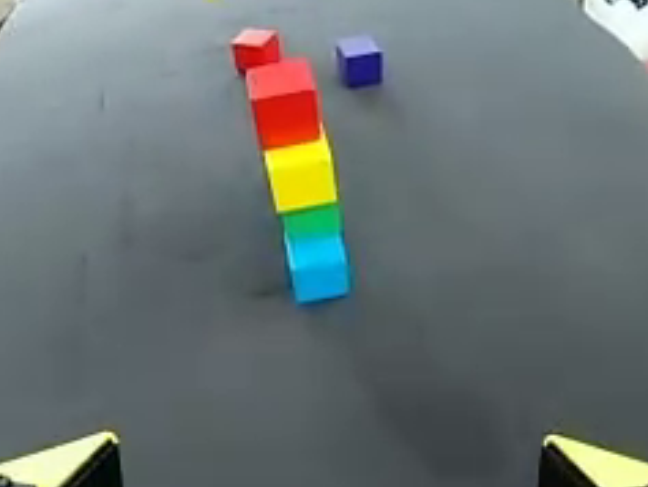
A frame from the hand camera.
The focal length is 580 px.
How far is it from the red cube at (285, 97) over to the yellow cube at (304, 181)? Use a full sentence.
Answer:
A string stretched from the red cube at (285, 97) to the yellow cube at (304, 181) would measure 4.2 cm.
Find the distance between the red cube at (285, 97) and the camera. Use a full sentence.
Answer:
In camera coordinates, the red cube at (285, 97) has a depth of 26.0 cm.
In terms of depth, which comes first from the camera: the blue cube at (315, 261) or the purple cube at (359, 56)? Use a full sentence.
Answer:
Looking at the blue cube at (315, 261) and the purple cube at (359, 56), the camera sits closer to the blue cube.
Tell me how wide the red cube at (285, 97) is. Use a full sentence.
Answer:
From the image, the width of the red cube at (285, 97) is estimated at 3.2 cm.
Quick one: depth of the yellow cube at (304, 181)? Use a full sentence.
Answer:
From where the picture was taken, the yellow cube at (304, 181) is about 27.7 cm away.
